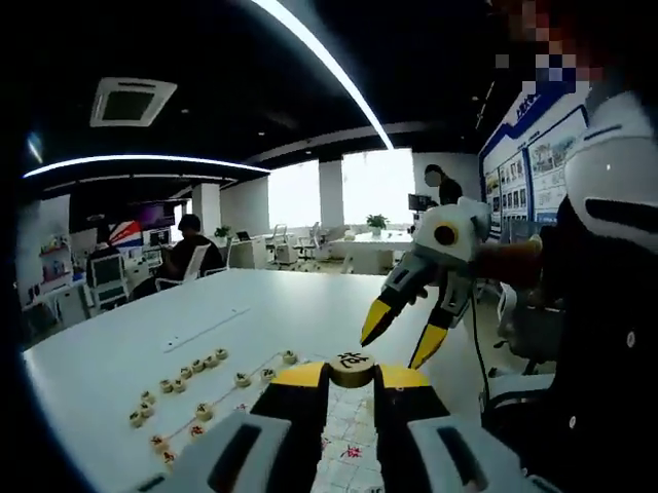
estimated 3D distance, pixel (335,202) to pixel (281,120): 7.4 feet.
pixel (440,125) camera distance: 9.8 feet.
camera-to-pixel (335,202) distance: 15.6 feet.
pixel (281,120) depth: 9.6 feet.
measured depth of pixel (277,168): 16.5 feet.
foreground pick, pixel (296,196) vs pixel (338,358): Pixel (338,358).
